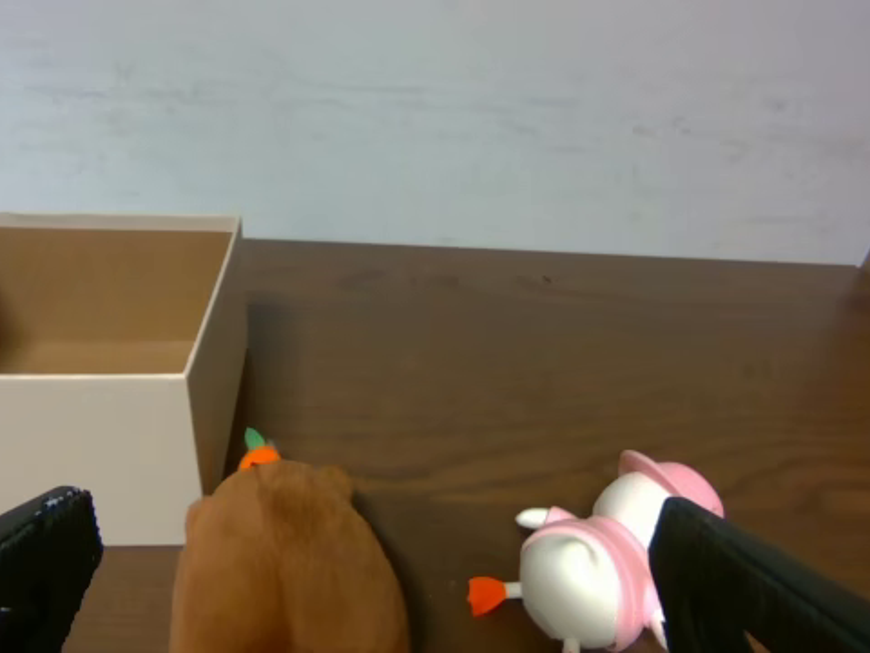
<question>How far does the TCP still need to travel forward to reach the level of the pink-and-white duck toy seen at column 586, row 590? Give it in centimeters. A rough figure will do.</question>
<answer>10 centimetres along the approach axis.</answer>
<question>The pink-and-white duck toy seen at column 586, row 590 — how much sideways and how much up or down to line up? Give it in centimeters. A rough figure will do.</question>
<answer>Slide 9 centimetres to the right and 12 centimetres down.</answer>
